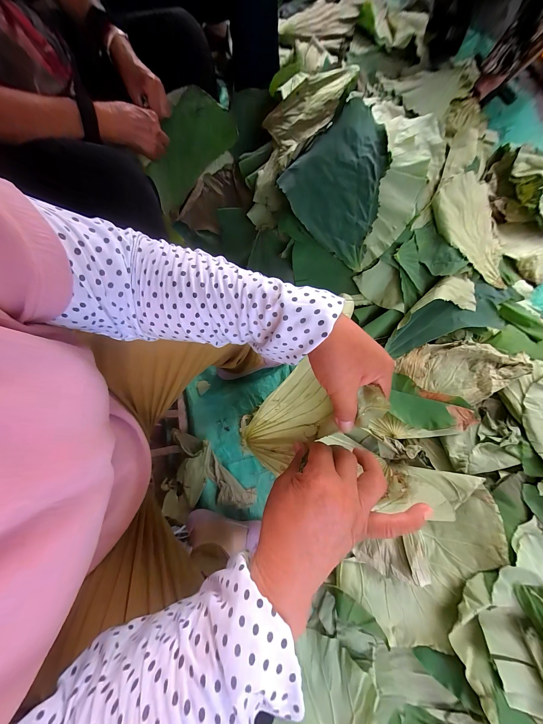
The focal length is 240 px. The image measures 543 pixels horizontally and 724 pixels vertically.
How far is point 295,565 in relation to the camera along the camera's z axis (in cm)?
19.4

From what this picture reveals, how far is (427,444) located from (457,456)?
7.0 cm

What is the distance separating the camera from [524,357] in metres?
0.65

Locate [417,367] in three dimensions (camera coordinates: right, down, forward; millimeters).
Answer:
(428, 16, 705)

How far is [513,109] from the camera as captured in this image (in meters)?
0.95

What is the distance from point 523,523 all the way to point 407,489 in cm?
57.7

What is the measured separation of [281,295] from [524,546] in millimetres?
781

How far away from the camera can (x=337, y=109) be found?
56.9cm

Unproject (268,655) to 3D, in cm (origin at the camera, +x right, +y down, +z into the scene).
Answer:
(-0.2, 20.4, 16.7)

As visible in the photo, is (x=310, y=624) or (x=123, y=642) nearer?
(x=123, y=642)

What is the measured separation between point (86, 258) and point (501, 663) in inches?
39.13

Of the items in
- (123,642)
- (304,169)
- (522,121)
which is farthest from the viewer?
(522,121)

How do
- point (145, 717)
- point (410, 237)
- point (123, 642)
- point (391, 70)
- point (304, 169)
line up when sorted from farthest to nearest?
1. point (391, 70)
2. point (410, 237)
3. point (304, 169)
4. point (123, 642)
5. point (145, 717)

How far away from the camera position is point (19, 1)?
48.3cm

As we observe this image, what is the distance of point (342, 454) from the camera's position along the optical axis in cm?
25.2

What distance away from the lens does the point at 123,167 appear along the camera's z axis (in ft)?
1.50

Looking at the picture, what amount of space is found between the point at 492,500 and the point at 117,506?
0.78 m

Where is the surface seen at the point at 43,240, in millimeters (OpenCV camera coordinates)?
(-174, -93, 183)

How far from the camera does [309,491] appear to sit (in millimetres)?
212

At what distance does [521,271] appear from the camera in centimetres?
82.7

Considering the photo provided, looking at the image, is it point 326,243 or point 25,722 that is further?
point 326,243

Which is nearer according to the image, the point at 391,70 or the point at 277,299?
the point at 277,299

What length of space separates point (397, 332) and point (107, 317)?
0.74 metres
